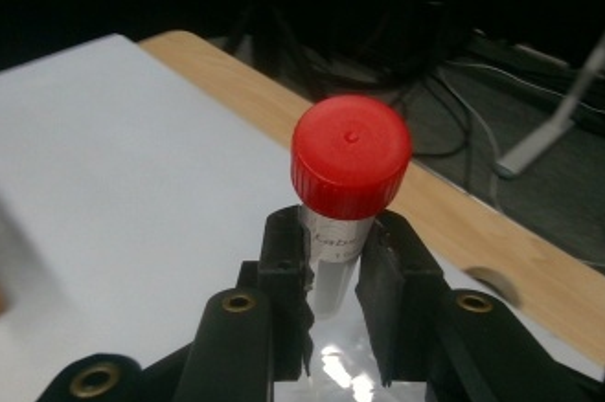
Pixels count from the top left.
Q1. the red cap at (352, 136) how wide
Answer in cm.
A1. 1.7 centimetres

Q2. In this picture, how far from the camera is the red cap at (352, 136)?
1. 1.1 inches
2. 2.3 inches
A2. 2

